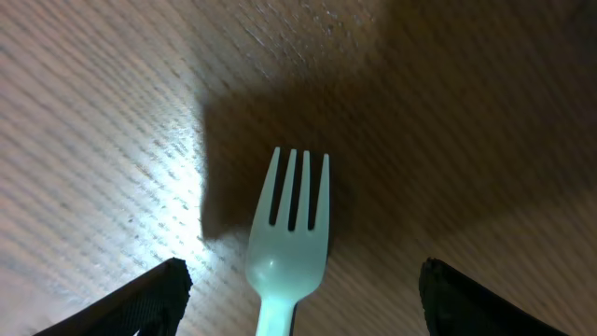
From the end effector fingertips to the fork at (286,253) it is 0.008 metres.
